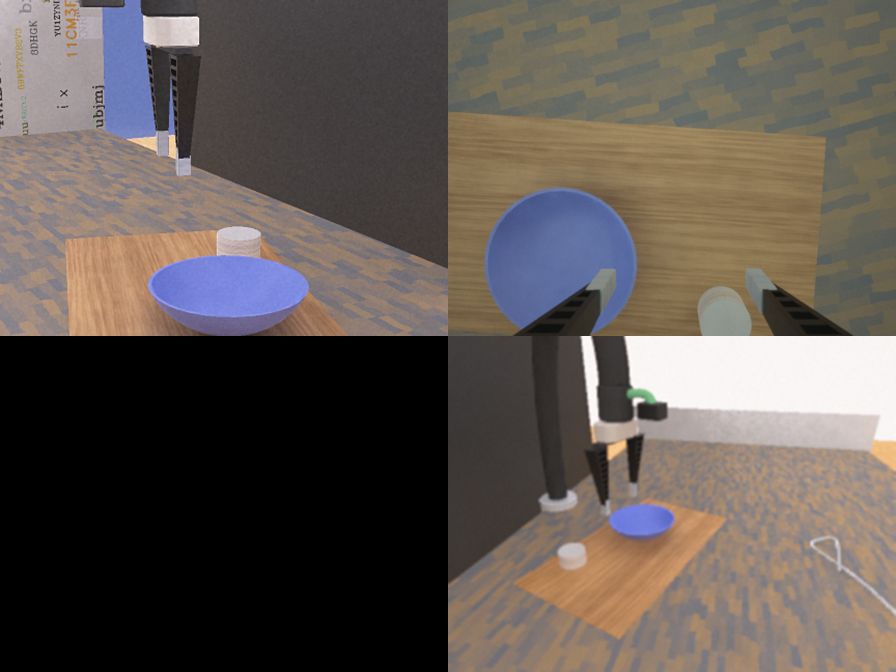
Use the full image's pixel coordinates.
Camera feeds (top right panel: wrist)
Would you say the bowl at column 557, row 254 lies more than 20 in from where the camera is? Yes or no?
no

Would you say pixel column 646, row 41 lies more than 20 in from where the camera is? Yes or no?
no

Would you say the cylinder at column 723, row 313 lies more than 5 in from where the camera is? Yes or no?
yes

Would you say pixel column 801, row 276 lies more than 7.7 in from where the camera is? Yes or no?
yes

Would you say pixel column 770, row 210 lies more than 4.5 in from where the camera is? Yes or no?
yes

